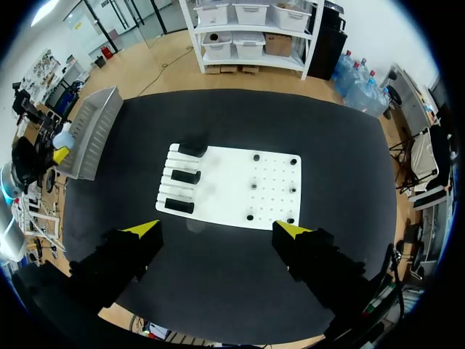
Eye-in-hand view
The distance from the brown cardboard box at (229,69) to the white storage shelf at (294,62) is 725 millimeters.
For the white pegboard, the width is 152 millimeters.
